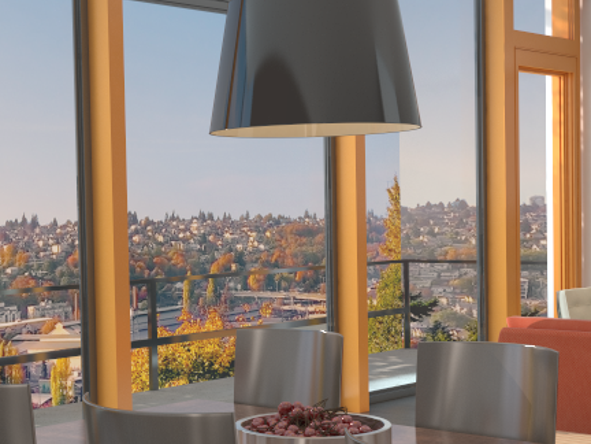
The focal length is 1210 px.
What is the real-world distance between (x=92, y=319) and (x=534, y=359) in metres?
3.46

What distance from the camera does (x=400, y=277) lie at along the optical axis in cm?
902

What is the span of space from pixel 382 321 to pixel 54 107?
3.32 m

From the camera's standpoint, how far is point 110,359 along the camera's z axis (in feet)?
21.7

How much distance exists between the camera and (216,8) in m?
7.49

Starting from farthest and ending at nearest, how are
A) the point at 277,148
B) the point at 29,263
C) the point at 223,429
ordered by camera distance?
the point at 277,148 > the point at 29,263 > the point at 223,429

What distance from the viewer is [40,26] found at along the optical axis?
21.1ft

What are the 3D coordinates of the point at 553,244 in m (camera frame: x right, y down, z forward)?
(2.17, 0.20, 10.61)

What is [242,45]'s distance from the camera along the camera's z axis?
313cm

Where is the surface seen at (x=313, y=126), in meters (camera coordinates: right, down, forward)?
(0.05, -0.28, 3.57)

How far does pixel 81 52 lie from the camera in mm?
6617

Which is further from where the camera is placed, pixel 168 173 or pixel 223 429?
pixel 168 173

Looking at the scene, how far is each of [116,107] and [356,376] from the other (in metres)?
2.76

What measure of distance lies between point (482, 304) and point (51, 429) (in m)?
6.50

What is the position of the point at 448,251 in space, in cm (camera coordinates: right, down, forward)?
(116, 23, 952)

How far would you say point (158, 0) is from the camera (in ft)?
23.3

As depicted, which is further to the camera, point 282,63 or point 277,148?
point 277,148

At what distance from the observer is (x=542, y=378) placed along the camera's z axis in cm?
368

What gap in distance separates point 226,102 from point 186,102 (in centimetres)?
420

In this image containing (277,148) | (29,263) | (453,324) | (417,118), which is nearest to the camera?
(417,118)

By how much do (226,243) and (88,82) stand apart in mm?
1467

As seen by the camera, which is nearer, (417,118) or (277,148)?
(417,118)

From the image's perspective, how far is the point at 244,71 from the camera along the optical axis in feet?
10.2
